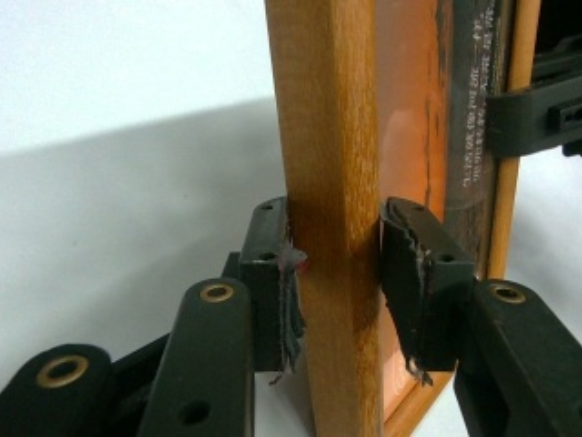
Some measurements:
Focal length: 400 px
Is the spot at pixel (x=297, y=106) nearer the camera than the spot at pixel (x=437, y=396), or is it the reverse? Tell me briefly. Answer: I'd say the spot at pixel (x=297, y=106).
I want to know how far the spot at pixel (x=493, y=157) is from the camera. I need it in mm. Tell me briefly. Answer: I'd say 155 mm.
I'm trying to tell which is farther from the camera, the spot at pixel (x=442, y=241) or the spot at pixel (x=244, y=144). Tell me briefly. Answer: That's the spot at pixel (x=244, y=144).
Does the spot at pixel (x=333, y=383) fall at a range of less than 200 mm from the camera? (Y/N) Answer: Y
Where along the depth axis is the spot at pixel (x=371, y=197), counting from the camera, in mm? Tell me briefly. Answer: It's 91 mm away.
